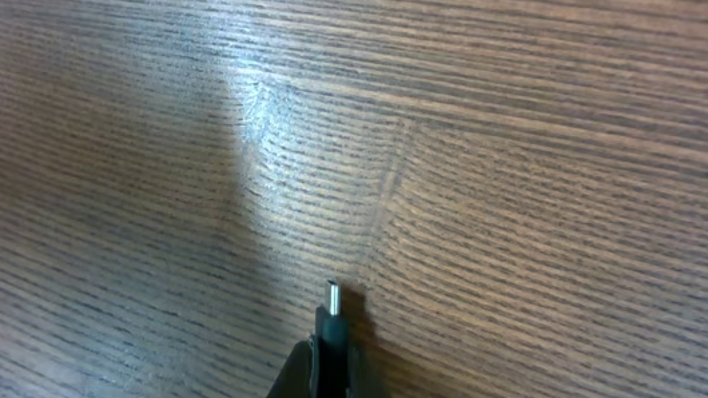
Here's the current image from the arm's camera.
Let me know the depth of the spot at <600, 164>. I need it in inches. -> I'd estimate 3.8 in.
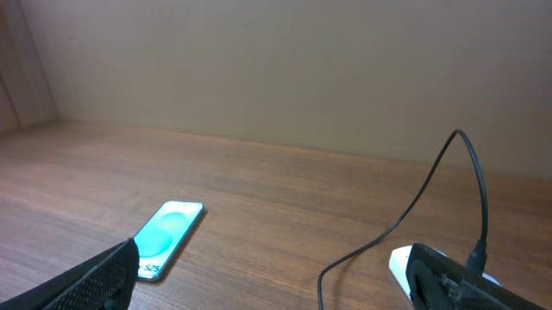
Let me know the depth of the spot at <246, 76>. I need it in inches. -> I'd estimate 24.9 in.
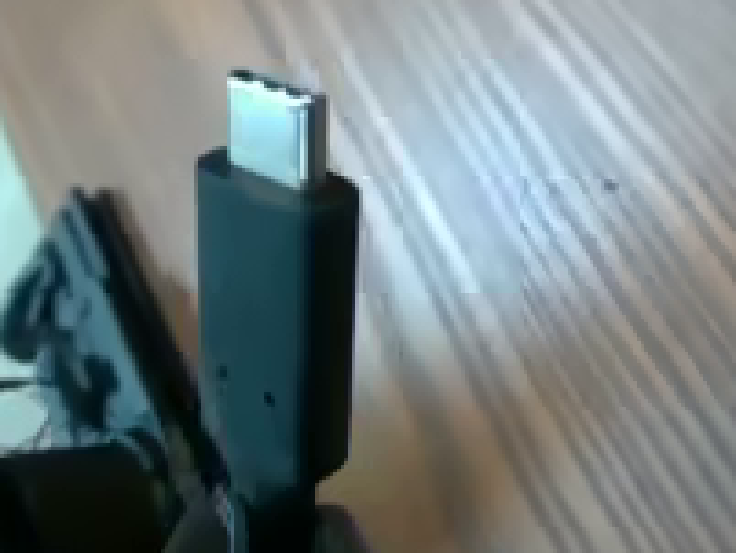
Let me know the depth of the spot at <558, 346>. I need it in inches. -> I'd estimate 13.7 in.
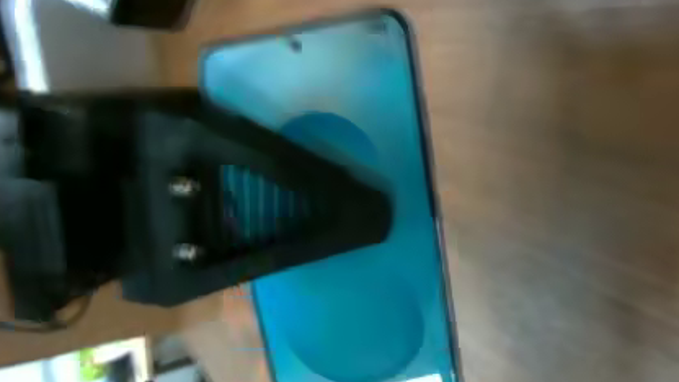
Let me know the depth of the spot at <403, 141>. I need it in inches. -> I'd estimate 5.9 in.
